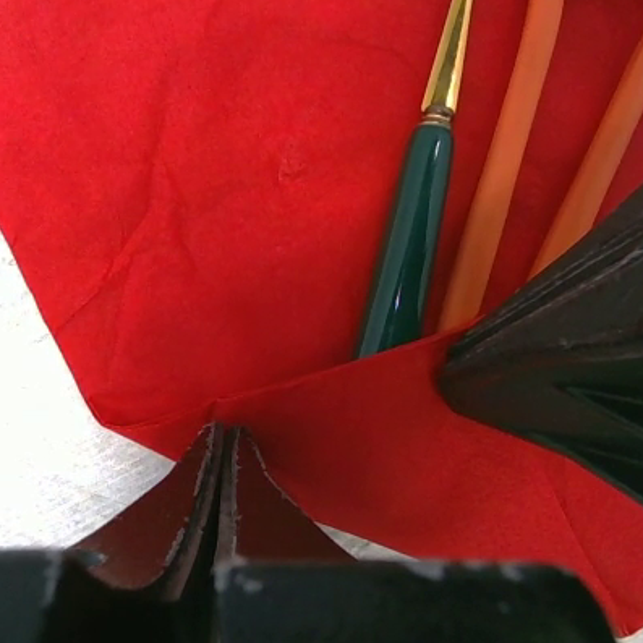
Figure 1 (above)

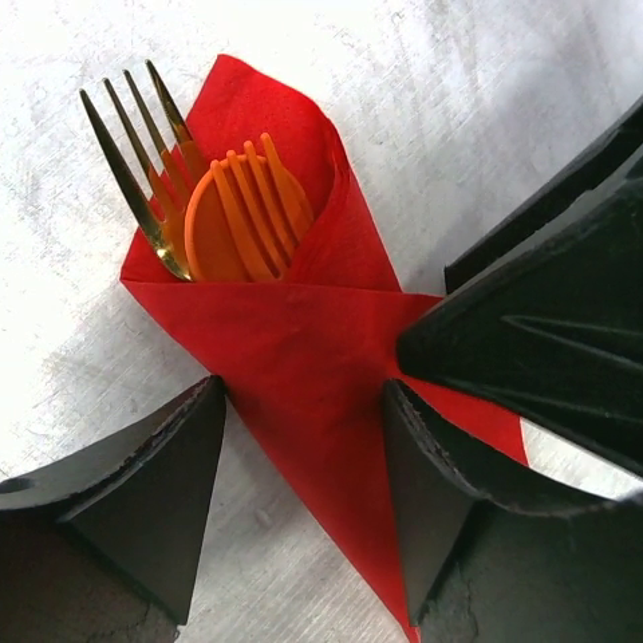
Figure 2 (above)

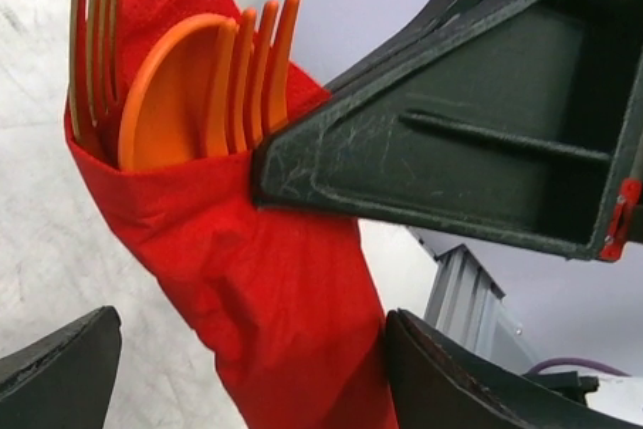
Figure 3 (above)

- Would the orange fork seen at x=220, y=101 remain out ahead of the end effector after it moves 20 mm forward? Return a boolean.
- false
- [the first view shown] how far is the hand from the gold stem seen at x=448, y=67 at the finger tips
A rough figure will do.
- 98 mm
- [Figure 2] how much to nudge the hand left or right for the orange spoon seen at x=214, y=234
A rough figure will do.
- left by 23 mm
